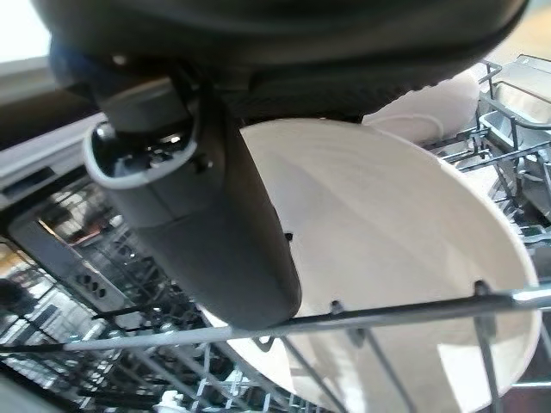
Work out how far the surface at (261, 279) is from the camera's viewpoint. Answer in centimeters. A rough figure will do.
8

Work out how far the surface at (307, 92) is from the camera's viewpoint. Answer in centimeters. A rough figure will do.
7

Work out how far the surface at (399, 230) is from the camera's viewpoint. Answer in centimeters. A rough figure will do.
13

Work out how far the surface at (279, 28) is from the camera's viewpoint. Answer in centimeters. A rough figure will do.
5

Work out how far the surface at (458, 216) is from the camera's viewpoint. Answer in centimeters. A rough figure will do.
10

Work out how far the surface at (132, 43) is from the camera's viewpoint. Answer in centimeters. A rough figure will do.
5

